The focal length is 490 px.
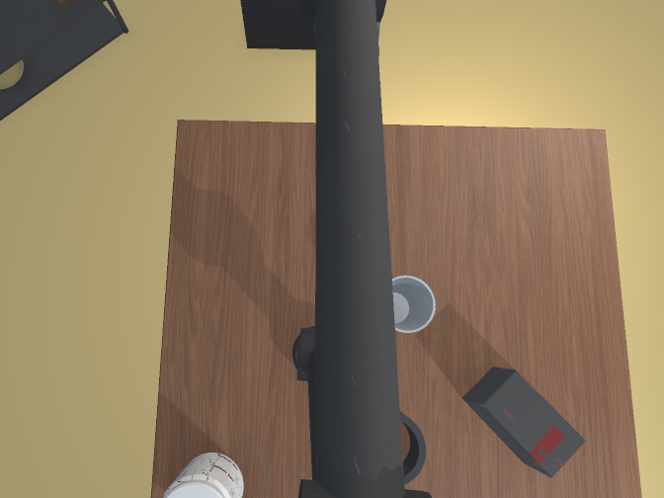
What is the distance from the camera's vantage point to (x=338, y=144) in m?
0.310

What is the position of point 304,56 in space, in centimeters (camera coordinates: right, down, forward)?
(-9.5, -66.1, 167.3)

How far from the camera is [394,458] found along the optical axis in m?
0.248

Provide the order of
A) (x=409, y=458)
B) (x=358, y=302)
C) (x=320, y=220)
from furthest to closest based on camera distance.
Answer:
(x=409, y=458) > (x=320, y=220) > (x=358, y=302)

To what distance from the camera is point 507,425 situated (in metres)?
0.638

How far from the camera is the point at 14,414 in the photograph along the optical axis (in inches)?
54.36

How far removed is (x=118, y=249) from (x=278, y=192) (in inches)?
37.97

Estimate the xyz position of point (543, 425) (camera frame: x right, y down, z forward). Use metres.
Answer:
(0.266, 0.223, 0.642)

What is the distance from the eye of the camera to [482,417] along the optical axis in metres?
0.695

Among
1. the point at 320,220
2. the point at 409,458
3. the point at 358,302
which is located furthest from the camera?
the point at 409,458

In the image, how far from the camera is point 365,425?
24.7cm

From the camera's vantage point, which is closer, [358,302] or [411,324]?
[358,302]

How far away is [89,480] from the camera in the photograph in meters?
1.368

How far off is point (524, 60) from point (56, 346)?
5.907 feet

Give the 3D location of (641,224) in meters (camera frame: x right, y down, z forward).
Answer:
(0.991, -0.078, 1.661)

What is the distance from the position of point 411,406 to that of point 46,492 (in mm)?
1242

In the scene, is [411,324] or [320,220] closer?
[320,220]

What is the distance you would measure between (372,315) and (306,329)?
1.026ft

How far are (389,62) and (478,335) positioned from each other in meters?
1.230

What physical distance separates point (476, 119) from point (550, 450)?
4.163ft

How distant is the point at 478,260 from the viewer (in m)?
0.753

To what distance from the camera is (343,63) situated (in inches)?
13.05

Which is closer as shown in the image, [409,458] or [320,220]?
[320,220]
